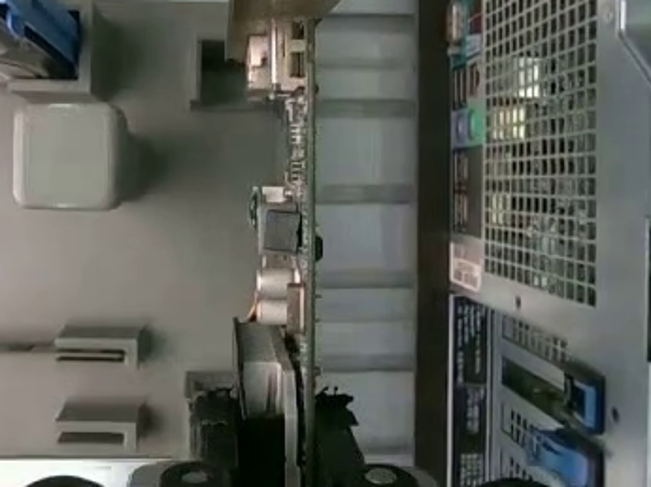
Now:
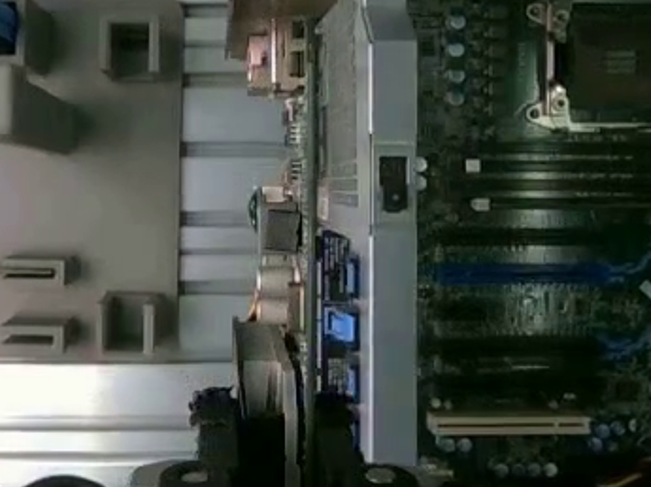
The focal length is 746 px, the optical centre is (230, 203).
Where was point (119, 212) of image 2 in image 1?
[200, 273]
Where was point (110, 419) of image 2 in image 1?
out of view
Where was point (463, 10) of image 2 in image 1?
hidden
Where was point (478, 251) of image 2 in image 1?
hidden
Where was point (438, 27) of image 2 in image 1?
hidden
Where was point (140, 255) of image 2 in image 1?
[226, 327]
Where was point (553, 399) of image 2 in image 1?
out of view
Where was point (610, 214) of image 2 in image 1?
out of view
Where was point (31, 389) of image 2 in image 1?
out of view
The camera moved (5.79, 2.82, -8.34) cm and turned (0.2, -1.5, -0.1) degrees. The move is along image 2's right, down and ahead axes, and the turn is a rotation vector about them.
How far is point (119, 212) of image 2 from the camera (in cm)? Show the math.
In image 1: (200, 273)
Lens distortion: small
Corrected for the turn = (200, 273) rotated by (-0.2, 1.5, 0.1) degrees = (219, 276)
Disparity in x = 219 - 119 = 100 px
Pixels from centre = 219 - 230 = -11 px
Depth = (focal length * move right - pixels from centre * move ahead) / disparity = (746 * 5.79 - (-11) * (-8.34)) / 100 = (4319.34 - 91.74) / 100 = 4227.6 / 100 = 42.3 cm
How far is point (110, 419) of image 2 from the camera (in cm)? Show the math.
In image 1: out of view, so can't triangulate
Depth ~ 43.0 cm
